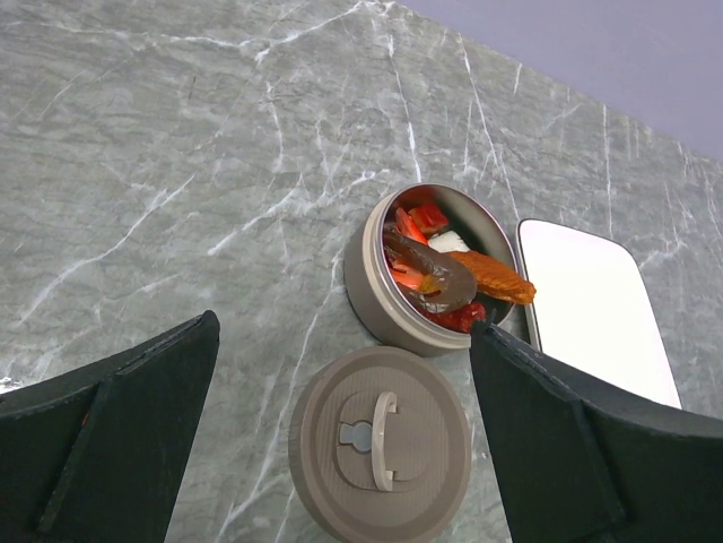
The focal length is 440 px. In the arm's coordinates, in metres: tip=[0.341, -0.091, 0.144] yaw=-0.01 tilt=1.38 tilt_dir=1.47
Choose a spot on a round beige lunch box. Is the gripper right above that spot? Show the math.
Round beige lunch box: at (385, 311)
Where the gripper would land: (249, 398)
Gap right in the image ≈ 0.066 m
Gap up in the image ≈ 0.052 m
Image right, in the arm's axes = (cos(yaw), sin(yaw)) = (cos(-0.01), sin(-0.01)) = (1.000, -0.010)
Image up, in the arm's axes = (-sin(yaw), cos(yaw)) = (0.010, 1.000)
Move = gap right × image right + gap up × image up = 0.066 × (1.000, -0.010) + 0.052 × (0.010, 1.000) = (0.067, 0.051) m
Target = tip + move = (0.341, -0.091) + (0.067, 0.051) = (0.408, -0.040) m
Length of the move = √(0.067² + 0.051²) = 0.084 m
Lined up (within 0.02 m)? 0.084 ≥ 0.02, so no
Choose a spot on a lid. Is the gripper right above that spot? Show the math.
Lid: at (380, 447)
Where the gripper would land: (249, 398)
Gap right in the image ≈ 0.064 m
Gap up in the image ≈ -0.026 m
Image right, in the arm's axes = (cos(yaw), sin(yaw)) = (cos(-0.01), sin(-0.01)) = (1.000, -0.010)
Image up, in the arm's axes = (-sin(yaw), cos(yaw)) = (0.010, 1.000)
Move = gap right × image right + gap up × image up = 0.064 × (1.000, -0.010) + (-0.026) × (0.010, 1.000) = (0.064, -0.027) m
Target = tip + move = (0.341, -0.091) + (0.064, -0.027) = (0.405, -0.118) m
Length of the move = √(0.064² + (-0.027)²) = 0.069 m
Lined up (within 0.02 m)? 0.069 ≥ 0.02, so no
